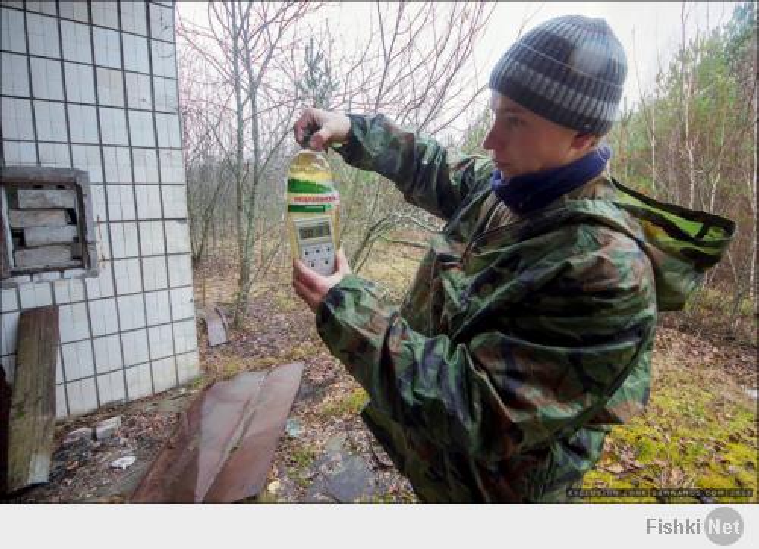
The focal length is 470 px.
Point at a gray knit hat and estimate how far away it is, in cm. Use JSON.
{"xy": [566, 73], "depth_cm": 84.3}
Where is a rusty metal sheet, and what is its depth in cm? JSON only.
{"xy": [223, 440], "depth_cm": 170.1}
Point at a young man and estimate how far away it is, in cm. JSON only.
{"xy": [512, 279], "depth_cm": 82.3}
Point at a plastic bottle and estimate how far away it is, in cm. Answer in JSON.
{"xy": [313, 211], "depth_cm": 92.3}
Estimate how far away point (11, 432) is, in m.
1.512
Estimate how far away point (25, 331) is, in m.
1.649
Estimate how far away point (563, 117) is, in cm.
84.9
